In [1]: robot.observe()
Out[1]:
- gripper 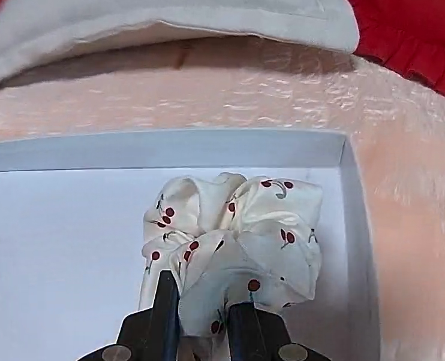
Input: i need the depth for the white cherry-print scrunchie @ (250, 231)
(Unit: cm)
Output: 12.0 cm, roughly.
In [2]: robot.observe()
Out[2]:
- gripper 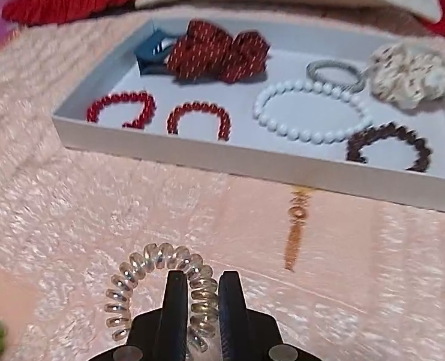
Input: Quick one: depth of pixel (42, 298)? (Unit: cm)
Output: Pixel (42, 298) sits about 19.6 cm away.
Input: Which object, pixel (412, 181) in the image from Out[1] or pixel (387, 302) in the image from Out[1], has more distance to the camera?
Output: pixel (412, 181) in the image from Out[1]
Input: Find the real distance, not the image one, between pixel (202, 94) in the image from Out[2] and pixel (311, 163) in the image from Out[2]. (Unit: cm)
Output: Roughly 14.3 cm.
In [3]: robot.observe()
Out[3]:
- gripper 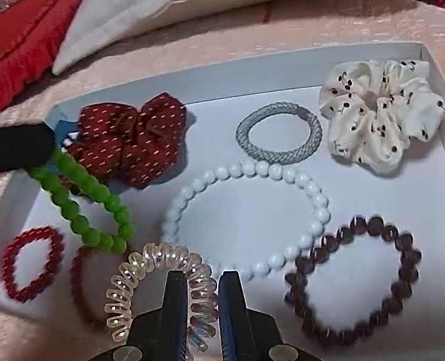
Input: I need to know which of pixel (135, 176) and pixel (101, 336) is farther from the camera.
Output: My answer is pixel (135, 176).
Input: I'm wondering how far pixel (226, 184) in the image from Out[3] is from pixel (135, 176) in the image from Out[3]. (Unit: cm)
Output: I'd say 6.7 cm.
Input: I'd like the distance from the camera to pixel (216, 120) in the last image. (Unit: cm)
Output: Somewhere near 28.4 cm.
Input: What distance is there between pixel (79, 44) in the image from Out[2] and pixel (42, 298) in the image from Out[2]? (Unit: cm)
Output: About 36.5 cm.
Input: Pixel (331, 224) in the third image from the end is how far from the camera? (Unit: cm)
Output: Approximately 21.6 cm.
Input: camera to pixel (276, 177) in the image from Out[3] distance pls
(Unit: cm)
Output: Its depth is about 23.1 cm.
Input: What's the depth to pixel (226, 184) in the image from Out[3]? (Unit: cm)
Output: I'd say 24.2 cm.
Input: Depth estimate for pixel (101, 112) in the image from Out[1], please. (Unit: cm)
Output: Around 30.5 cm.
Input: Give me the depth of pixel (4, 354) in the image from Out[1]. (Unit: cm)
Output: Roughly 18.5 cm.
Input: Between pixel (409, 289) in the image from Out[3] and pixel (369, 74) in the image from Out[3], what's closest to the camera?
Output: Pixel (409, 289) in the image from Out[3] is in front.
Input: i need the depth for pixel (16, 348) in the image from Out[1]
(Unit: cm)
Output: I'd estimate 18.8 cm.
